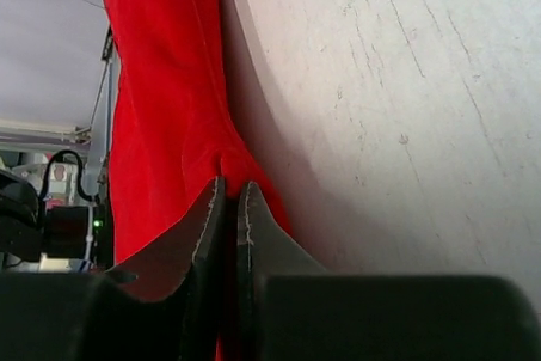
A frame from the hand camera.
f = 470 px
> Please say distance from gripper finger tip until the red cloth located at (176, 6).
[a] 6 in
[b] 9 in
[a]
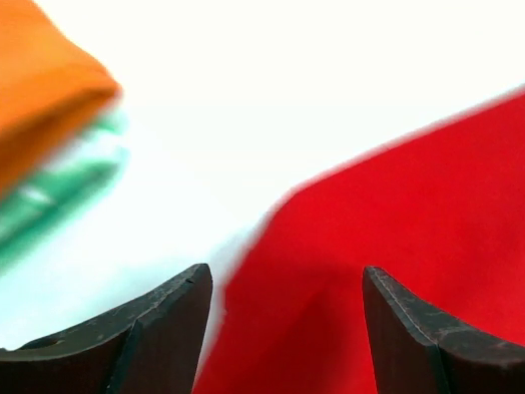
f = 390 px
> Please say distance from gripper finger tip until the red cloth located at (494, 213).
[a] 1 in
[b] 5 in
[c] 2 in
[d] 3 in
[b]
